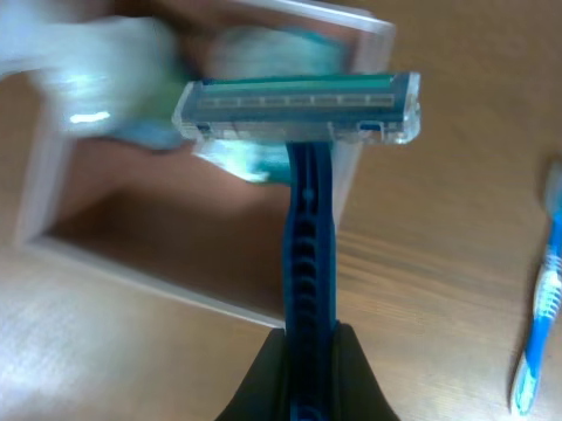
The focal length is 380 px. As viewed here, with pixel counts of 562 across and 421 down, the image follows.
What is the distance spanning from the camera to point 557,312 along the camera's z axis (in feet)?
0.919

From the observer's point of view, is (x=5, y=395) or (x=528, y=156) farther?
(x=5, y=395)

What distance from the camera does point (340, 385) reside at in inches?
2.59

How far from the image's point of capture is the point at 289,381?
79 mm

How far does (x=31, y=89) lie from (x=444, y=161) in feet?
1.253

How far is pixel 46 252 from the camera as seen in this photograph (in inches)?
14.45

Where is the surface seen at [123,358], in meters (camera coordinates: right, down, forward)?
(-0.143, 0.135, 0.352)

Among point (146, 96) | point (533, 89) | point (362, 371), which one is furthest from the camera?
point (533, 89)

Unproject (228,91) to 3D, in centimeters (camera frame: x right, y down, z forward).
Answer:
(-1.2, -2.7, 8.8)

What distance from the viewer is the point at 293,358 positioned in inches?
3.17

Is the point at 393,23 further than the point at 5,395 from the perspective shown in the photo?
No

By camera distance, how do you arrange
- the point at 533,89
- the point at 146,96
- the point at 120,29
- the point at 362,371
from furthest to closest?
the point at 533,89 > the point at 146,96 > the point at 120,29 > the point at 362,371

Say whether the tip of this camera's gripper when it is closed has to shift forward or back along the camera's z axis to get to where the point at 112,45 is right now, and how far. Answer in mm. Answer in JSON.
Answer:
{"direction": "forward", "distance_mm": 125}

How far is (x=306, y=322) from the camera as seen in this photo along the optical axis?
8.3 cm

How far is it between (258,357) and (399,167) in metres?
0.256

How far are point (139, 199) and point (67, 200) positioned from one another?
7.4 centimetres

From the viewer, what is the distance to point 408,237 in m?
0.302

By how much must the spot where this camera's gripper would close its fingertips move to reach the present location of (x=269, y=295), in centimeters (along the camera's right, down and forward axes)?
(-1.3, 3.8, 22.9)

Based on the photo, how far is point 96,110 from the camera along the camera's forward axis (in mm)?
240

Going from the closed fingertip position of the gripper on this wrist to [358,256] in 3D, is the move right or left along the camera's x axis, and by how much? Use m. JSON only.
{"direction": "right", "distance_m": 0.060}

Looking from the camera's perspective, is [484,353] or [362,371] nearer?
[362,371]

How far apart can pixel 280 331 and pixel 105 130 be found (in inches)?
8.82

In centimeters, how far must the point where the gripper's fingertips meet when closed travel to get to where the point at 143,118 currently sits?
22.2

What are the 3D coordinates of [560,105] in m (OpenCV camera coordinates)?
(0.215, -0.081, 0.279)

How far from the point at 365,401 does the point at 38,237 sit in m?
0.393

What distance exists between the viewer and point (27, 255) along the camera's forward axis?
14.60 inches

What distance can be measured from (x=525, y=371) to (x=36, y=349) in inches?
16.88
